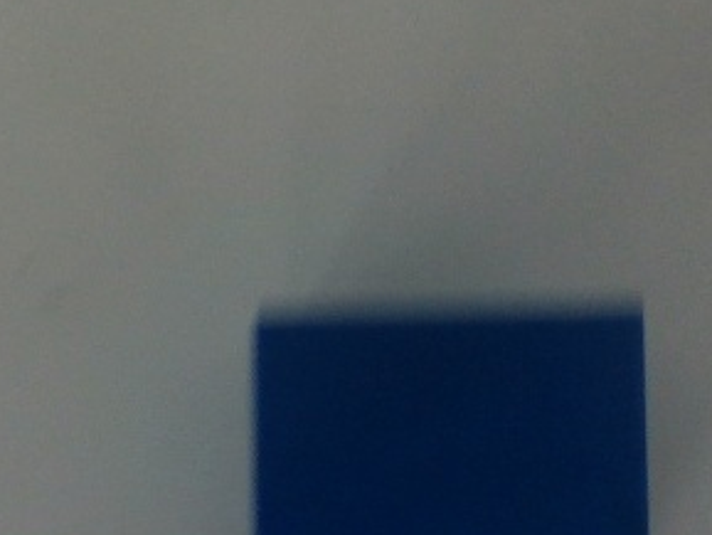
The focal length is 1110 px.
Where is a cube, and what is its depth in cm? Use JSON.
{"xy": [454, 514], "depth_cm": 13.7}
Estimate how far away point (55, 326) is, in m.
0.190
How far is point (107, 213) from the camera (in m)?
0.190
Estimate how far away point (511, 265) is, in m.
0.187
